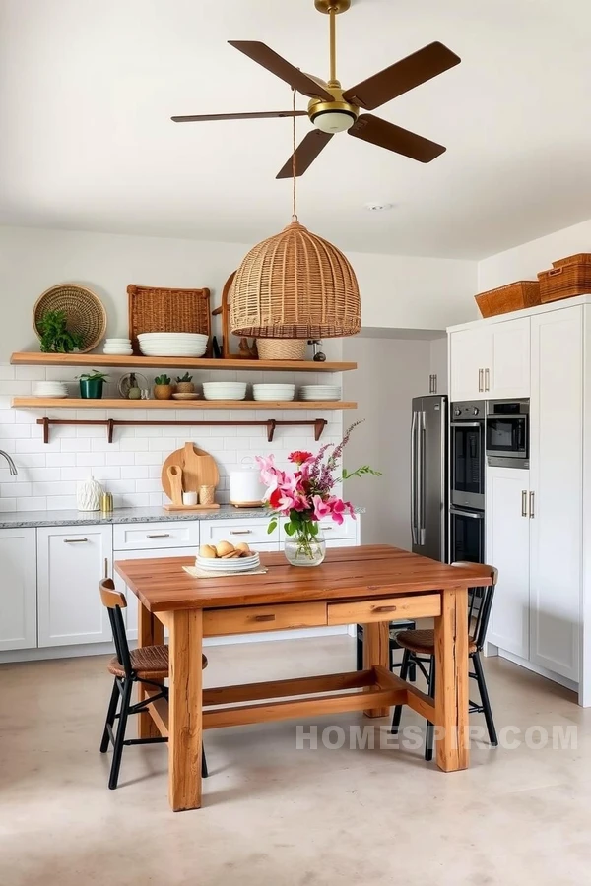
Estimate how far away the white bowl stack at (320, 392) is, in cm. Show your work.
Opposite edges: (299, 392), (341, 392)
Actual size ~ 30.5 cm
Size in pixels = 341 - 299 = 42 px
Focal length ~ 800 px
Distance = focal length * actual size / size in pixels = 800 * 30.5 / 42 = 581.0 cm
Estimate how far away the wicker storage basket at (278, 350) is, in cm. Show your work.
Opposite edges: (256, 348), (306, 349)
Actual size ~ 35.0 cm
Size in pixels = sqrt((306 - 256)**2 + (349 - 348)**2) = 50 px
Distance = focal length * actual size / size in pixels = 800 * 35.0 / 50 = 560.0 cm
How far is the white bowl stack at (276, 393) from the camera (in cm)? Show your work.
Opposite edges: (252, 392), (295, 392)
Actual size ~ 30.4 cm
Size in pixels = 295 - 252 = 43 px
Distance = focal length * actual size / size in pixels = 800 * 30.4 / 43 = 565.6 cm
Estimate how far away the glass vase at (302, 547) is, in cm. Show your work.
Opposite edges: (284, 549), (325, 549)
Actual size ~ 18.7 cm
Size in pixels = 325 - 284 = 41 px
Distance = focal length * actual size / size in pixels = 800 * 18.7 / 41 = 364.9 cm
